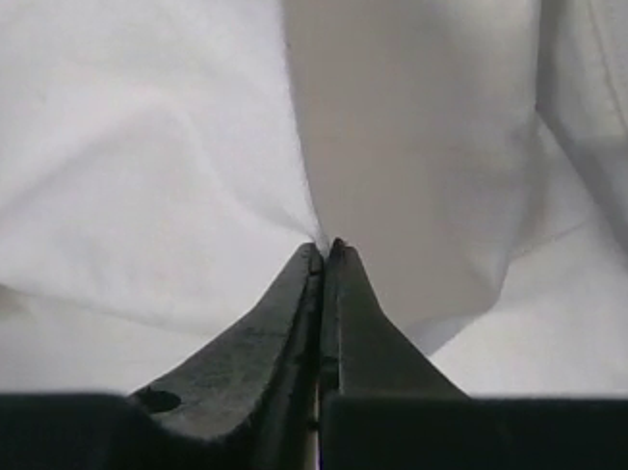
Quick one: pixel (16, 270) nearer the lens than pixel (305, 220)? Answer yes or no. No.
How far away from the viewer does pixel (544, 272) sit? About 17.9 cm.
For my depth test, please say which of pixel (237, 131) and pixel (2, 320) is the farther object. Pixel (2, 320).
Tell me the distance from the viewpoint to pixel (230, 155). About 18.3 cm.
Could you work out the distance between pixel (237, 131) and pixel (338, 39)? About 3.3 cm.
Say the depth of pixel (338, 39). About 16.4 cm.
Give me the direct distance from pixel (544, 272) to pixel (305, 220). About 5.9 cm.
